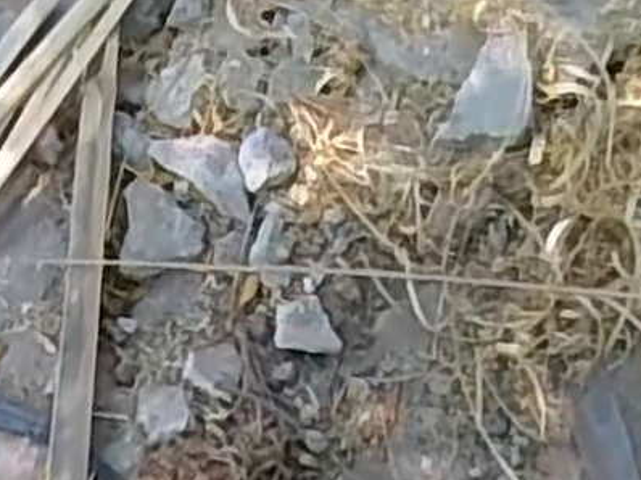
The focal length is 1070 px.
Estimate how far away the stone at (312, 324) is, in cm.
93.3
